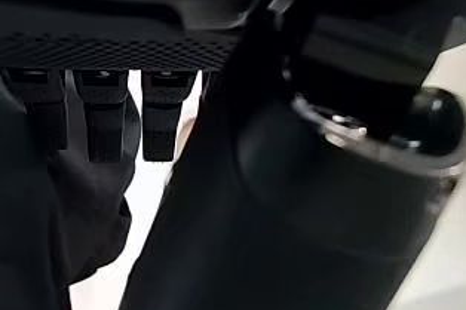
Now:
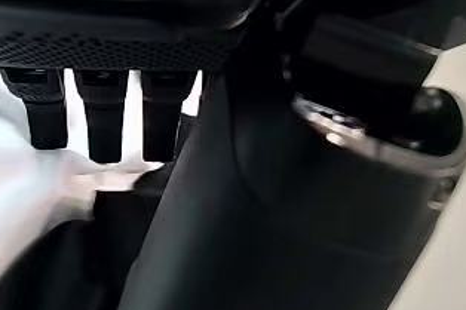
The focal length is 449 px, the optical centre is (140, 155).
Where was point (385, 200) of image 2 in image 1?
on the gripper
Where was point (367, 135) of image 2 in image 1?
on the gripper
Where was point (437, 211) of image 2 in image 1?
on the gripper
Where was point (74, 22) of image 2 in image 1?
on the gripper
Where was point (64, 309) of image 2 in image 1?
out of view
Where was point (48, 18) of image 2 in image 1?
on the gripper
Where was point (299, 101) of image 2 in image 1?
on the gripper
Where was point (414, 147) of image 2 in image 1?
on the gripper
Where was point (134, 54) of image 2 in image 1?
on the gripper
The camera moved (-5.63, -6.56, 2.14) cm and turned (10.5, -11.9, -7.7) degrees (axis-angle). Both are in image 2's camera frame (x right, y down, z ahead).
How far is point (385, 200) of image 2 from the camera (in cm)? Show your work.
Same point in image 1: it moves with the camera, so can't triangulate
Depth by eye ≈ 5.1 cm
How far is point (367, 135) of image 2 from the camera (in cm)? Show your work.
Same point in image 1: it moves with the camera, so can't triangulate
Depth by eye ≈ 5.0 cm
